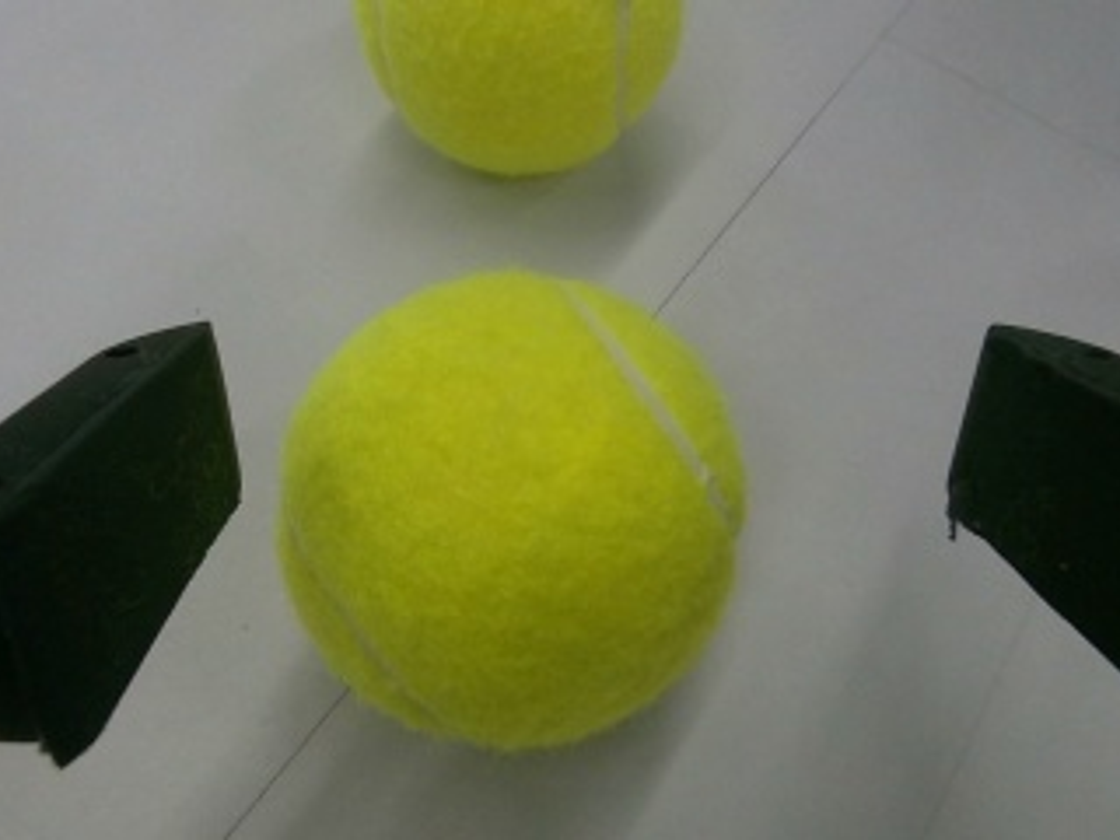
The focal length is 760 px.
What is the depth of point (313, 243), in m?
0.165
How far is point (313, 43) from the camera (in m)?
0.191
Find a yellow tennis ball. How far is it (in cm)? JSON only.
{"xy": [512, 509], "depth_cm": 8.0}
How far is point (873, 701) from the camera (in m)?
0.132
